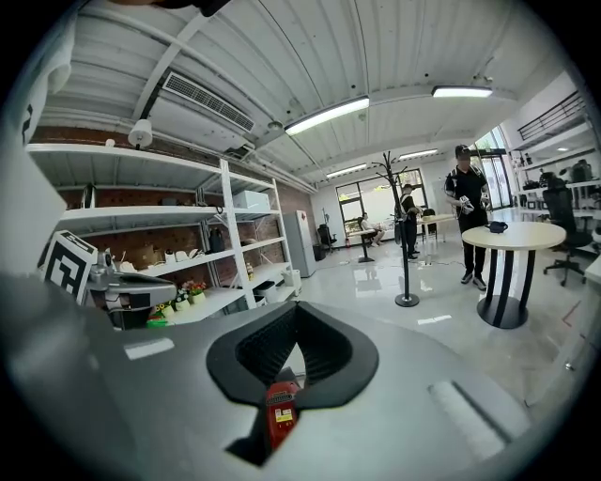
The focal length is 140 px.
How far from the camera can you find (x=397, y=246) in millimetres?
3781

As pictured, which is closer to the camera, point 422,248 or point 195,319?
point 195,319

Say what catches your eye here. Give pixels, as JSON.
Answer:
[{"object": "straight shelves", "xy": [160, 218]}]

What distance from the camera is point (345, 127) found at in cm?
226.6

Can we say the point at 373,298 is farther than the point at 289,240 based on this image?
No

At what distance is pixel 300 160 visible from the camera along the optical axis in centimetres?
342.3

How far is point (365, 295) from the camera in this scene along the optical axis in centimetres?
176.3

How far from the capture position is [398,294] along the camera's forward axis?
1532 mm

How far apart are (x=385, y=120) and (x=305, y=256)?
3207 millimetres

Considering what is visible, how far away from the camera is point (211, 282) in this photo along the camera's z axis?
1597 millimetres

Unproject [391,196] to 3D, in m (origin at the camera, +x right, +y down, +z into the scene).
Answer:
(3.149, -1.387, 4.247)

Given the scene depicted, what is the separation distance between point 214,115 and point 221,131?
0.770 ft

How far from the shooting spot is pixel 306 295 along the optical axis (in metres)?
2.208

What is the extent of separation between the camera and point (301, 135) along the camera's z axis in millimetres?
2413

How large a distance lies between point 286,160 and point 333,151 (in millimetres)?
1192

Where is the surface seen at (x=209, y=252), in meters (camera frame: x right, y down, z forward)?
(-0.805, 0.133, 1.173)

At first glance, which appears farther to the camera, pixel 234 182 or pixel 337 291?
pixel 337 291

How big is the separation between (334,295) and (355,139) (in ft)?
10.596
